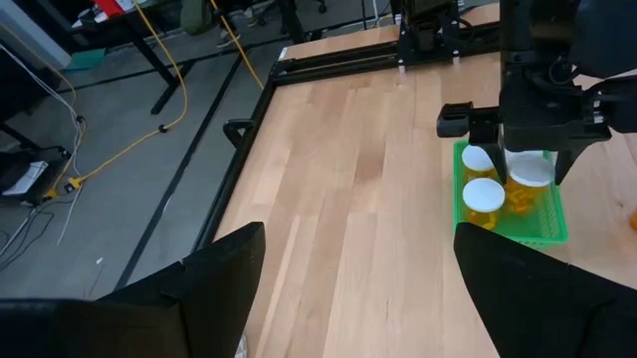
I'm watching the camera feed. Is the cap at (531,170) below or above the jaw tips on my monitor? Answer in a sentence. The cap at (531,170) appears above the jaw tips in the picture.
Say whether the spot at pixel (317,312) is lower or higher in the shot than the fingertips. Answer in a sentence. The spot at pixel (317,312) is lower in the shot.
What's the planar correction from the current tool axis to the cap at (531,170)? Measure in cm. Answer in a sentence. The in-plane displacement from the gripper axis to the cap at (531,170) amounts to 22.2 centimetres to the right and 5.3 centimetres down.
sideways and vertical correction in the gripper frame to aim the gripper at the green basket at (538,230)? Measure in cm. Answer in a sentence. To line the gripper up with the green basket at (538,230) in its own frame, it should move 25.7 centimetres to the right and 13.5 centimetres down.
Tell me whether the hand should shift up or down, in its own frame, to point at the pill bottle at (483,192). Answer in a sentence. In the end effector's frame, pointing straight at the pill bottle at (483,192) requires the gripper to move down.
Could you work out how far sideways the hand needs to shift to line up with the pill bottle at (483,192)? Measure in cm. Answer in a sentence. To be in line with the pill bottle at (483,192), the fingertips should slide 18.4 centimetres to the right.
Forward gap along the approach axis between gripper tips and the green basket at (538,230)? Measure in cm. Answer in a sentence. The forward offset of the green basket at (538,230) from the gripper's fingertips along the tool axis is 25.4 centimetres.
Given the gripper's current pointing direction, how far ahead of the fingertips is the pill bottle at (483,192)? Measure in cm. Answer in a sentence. The along-axis distance from the fingertips to the pill bottle at (483,192) works out to 26.4 centimetres.
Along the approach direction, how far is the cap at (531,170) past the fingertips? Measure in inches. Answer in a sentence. The cap at (531,170) lies ahead of the gripper tips, along the gripper axis, by 9.5 inches.
